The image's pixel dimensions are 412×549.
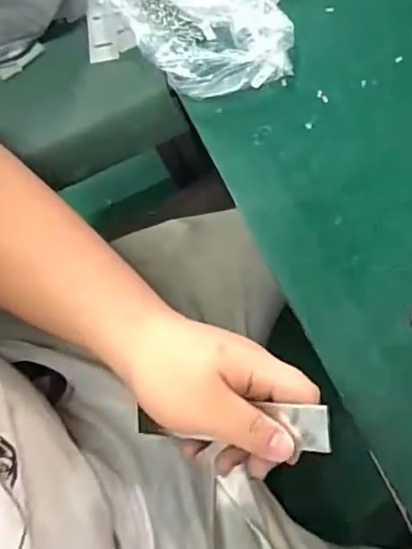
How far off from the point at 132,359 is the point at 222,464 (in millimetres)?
92

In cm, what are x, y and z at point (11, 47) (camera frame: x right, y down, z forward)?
(-16.5, -19.7, 44.1)

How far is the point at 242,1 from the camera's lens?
1.328ft

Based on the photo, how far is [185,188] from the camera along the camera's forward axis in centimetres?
61.6

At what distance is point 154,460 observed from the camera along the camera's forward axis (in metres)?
0.402

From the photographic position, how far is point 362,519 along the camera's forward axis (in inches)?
30.74

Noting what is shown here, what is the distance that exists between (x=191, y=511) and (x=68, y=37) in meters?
0.396

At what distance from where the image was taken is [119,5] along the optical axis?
41.6 centimetres

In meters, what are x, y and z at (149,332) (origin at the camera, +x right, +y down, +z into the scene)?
(-0.032, 0.032, 0.332)

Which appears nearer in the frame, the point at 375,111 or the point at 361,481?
the point at 375,111

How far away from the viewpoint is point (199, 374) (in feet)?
1.066

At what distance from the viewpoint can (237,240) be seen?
1.858 feet

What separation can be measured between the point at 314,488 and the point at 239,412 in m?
0.569

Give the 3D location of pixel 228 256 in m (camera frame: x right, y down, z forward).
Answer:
(0.026, -0.023, 0.560)

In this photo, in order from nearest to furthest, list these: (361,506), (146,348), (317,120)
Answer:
(146,348)
(317,120)
(361,506)

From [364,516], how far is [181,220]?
1.733ft

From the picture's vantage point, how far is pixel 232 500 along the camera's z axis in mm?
463

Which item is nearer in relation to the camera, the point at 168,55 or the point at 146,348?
the point at 146,348

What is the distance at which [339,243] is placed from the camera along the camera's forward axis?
0.395 metres

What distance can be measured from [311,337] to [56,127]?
10.54 inches

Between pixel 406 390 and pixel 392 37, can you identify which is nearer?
pixel 406 390

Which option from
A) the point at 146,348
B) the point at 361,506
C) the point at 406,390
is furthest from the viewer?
the point at 361,506

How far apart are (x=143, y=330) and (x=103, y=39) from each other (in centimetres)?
26.7
